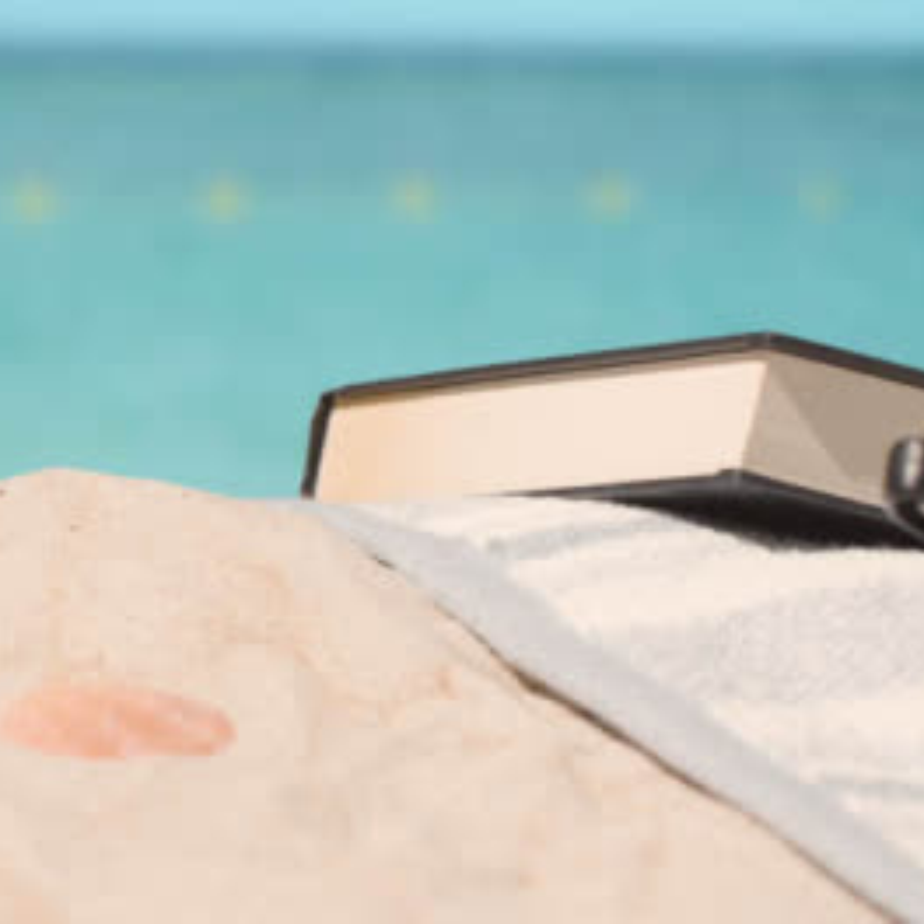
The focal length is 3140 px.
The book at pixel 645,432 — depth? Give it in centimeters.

87.7 cm.

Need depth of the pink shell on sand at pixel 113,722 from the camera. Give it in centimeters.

72.5 cm.

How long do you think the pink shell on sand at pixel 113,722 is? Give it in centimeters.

5.3 cm.

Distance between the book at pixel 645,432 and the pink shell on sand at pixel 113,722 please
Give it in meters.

0.217 m.

